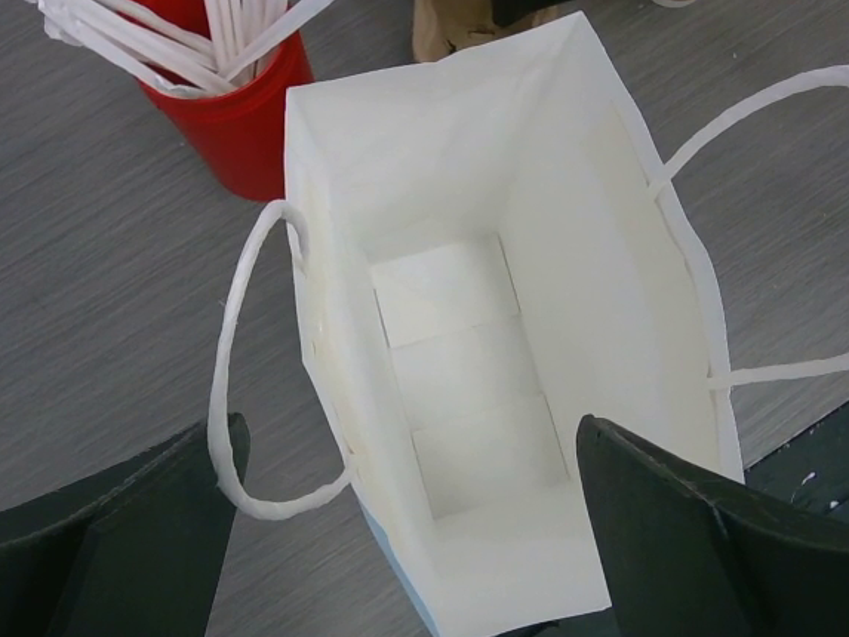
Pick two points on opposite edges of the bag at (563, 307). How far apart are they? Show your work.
True size ≈ 20.8 cm
Edges: (509, 628), (607, 56)
Size in the image = √((607 - 509)² + (628 - 56)²) = 580 px
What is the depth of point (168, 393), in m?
0.463
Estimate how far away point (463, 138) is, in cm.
28.6
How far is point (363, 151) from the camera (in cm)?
27.4
